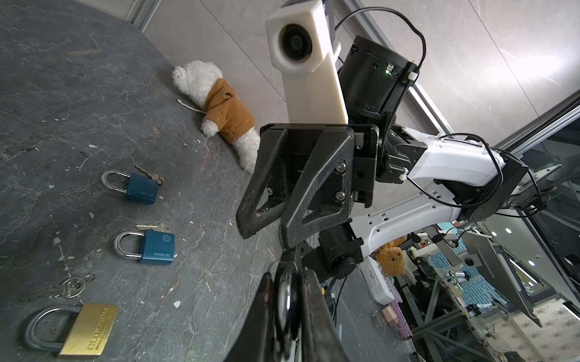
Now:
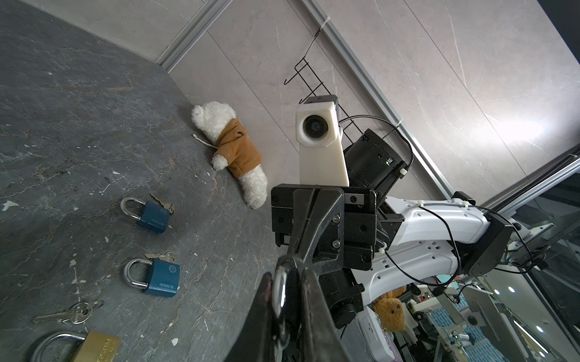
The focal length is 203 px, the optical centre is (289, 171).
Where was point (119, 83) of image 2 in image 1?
[83, 45]
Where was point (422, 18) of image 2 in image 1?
out of view
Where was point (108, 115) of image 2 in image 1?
[74, 83]
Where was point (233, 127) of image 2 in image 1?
[220, 88]
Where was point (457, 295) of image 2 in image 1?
[456, 240]
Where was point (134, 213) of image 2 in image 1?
[119, 186]
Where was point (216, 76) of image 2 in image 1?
[196, 31]
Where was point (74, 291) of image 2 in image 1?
[63, 268]
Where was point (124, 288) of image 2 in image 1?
[117, 260]
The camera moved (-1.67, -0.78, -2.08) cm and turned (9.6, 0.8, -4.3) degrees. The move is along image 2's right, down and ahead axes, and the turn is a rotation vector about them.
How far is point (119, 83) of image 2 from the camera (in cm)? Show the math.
Same point in image 1: (83, 45)
Lens distortion: small, but non-square pixels can throw off triangulation
Estimated depth ≈ 42.6 cm
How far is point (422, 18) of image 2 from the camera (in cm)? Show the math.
Same point in image 1: out of view, so can't triangulate
Estimated depth ≈ 59.2 cm
